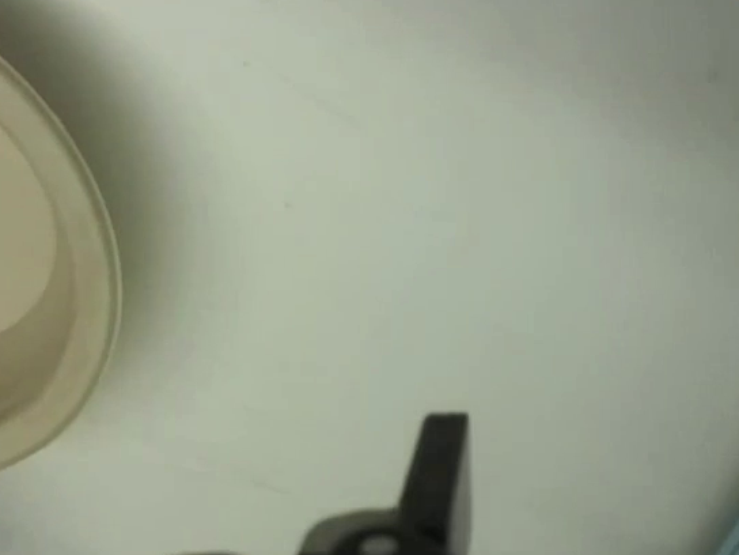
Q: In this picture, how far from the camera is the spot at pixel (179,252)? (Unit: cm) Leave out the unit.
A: 34.6
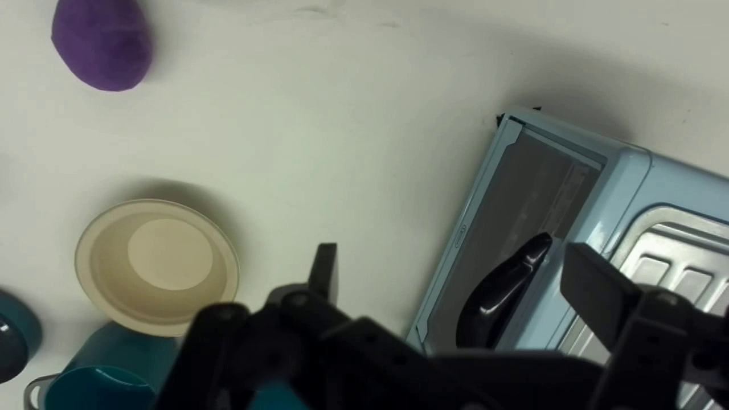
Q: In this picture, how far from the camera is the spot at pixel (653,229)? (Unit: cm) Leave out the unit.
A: 26.3
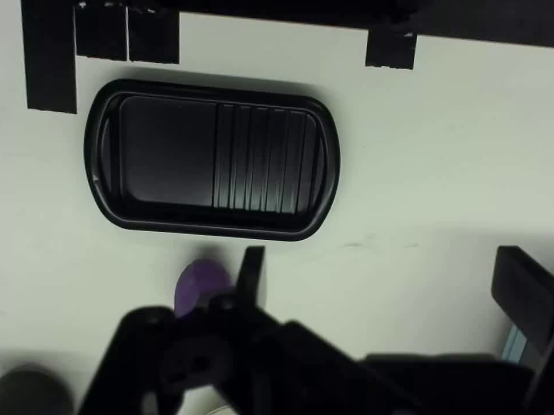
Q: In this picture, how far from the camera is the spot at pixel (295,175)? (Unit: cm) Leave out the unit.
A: 45.9
